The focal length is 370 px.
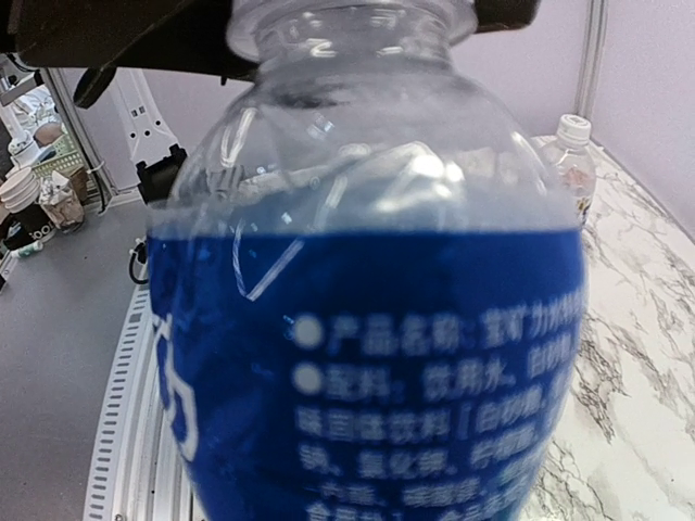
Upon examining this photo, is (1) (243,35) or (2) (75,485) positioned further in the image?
(2) (75,485)

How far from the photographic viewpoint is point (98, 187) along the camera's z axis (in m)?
0.658

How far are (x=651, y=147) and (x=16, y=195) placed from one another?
116.6 centimetres

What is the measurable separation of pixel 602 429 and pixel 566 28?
706 mm

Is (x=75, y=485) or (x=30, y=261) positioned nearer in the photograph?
(x=75, y=485)

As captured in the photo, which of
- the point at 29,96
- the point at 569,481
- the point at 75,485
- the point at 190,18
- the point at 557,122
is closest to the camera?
the point at 190,18

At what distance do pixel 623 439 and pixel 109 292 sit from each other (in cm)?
65.4

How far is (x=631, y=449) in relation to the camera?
0.788 feet

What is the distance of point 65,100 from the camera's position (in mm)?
527

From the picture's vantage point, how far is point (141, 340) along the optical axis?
0.411 meters

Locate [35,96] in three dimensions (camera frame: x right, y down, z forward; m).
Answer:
(-0.960, -0.512, 0.839)

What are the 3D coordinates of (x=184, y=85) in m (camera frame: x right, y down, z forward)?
(-0.278, -0.310, 0.588)

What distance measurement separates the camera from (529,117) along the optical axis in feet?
2.214

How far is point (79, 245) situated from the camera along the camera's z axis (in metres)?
0.576

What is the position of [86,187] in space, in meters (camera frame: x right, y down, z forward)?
(-0.549, -0.153, 0.681)

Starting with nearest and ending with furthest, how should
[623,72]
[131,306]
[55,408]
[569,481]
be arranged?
1. [569,481]
2. [55,408]
3. [131,306]
4. [623,72]

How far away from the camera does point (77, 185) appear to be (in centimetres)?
64.8

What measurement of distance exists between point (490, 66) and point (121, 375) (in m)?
0.765

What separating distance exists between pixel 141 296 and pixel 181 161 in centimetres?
19.3

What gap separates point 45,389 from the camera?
0.365 meters

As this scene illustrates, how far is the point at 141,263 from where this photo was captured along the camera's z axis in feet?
1.691

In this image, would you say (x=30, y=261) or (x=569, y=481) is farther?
(x=30, y=261)

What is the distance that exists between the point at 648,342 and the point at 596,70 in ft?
1.883
